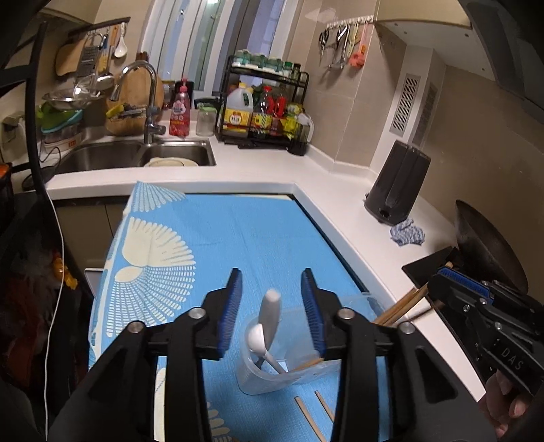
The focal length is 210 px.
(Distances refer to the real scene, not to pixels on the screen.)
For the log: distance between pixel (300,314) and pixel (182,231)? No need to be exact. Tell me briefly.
roughly 33 cm
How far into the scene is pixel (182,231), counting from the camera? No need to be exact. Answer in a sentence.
It's 42 cm away.
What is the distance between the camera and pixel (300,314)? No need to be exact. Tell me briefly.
18 cm.
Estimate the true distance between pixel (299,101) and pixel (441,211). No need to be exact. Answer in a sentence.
It comes to 88 cm.
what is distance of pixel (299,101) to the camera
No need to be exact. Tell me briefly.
Looks like 97 cm.
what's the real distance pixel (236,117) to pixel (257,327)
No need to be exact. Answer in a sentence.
I'd say 88 cm.
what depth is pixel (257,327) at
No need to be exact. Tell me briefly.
Maybe 12 cm.
